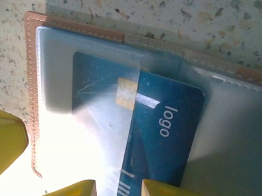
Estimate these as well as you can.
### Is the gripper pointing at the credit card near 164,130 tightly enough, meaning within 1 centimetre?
no

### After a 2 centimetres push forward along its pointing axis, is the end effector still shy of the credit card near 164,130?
no

